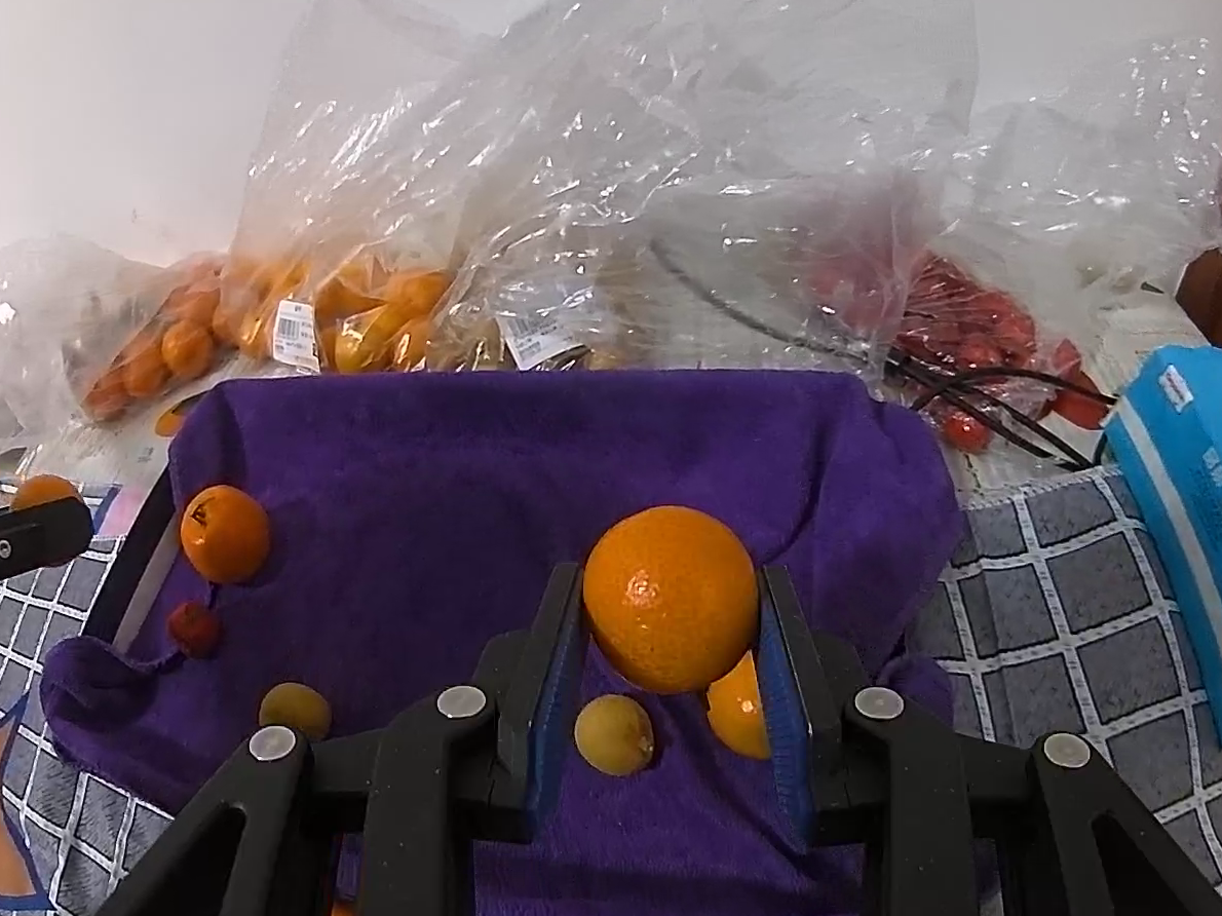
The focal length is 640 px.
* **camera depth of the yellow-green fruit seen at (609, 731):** 16.9 centimeters.
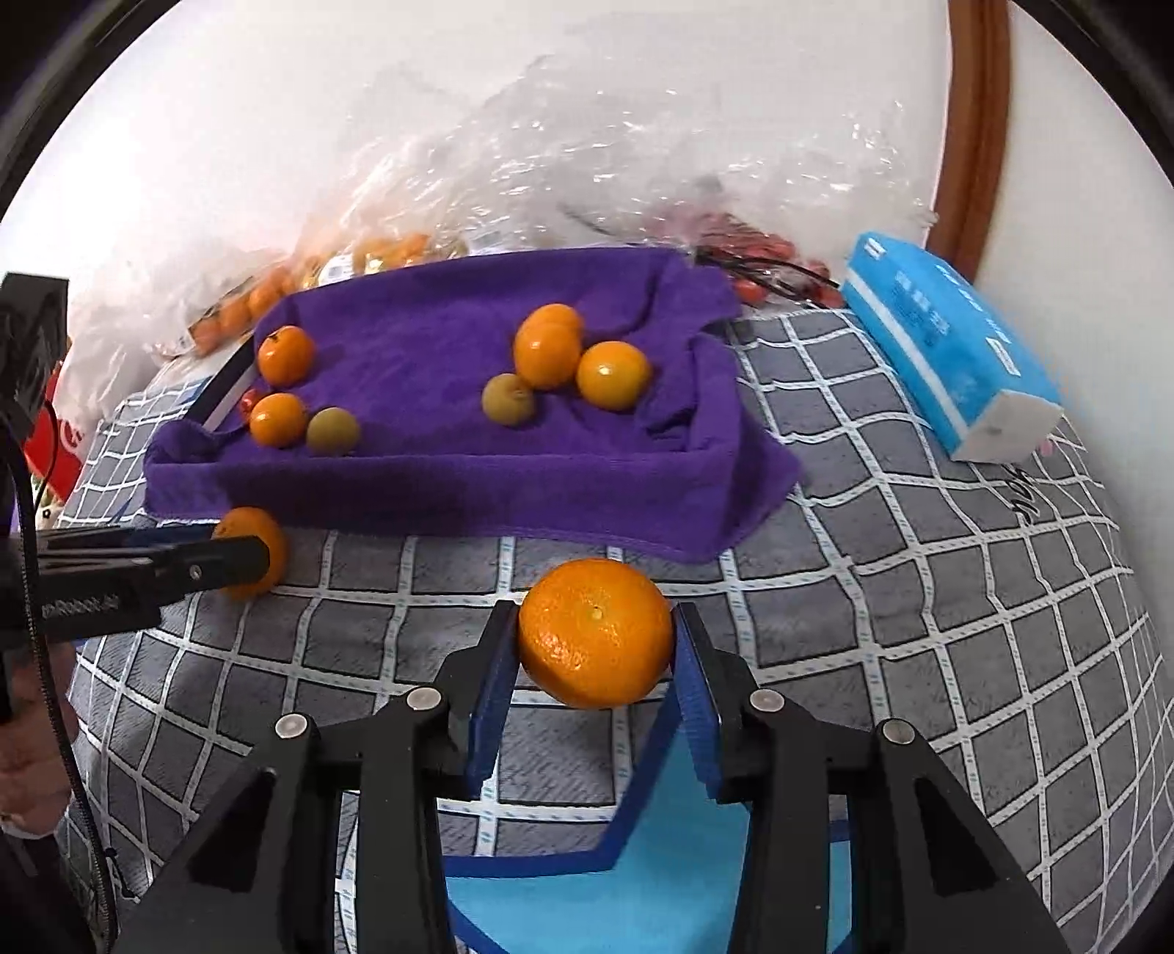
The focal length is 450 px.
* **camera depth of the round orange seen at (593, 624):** 10.2 centimeters.
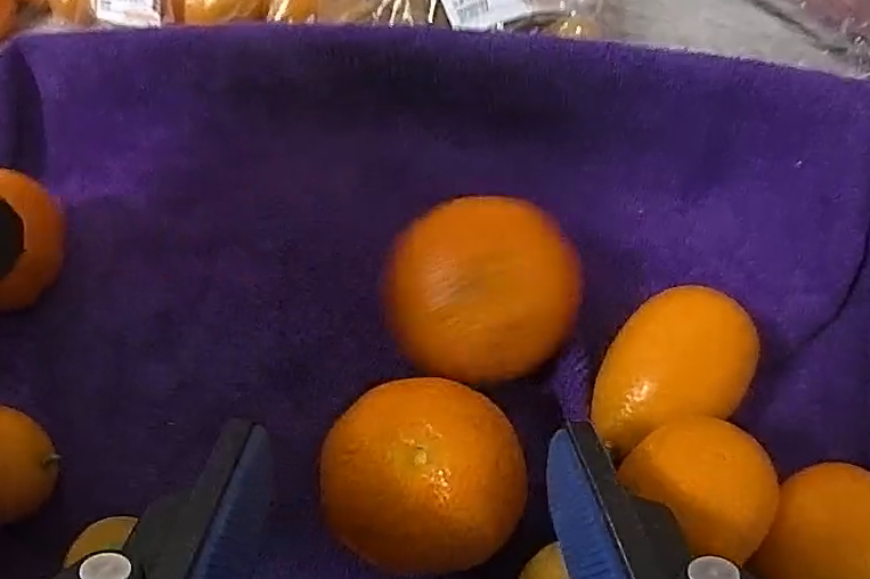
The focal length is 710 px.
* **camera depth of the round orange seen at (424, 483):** 10.8 centimeters.
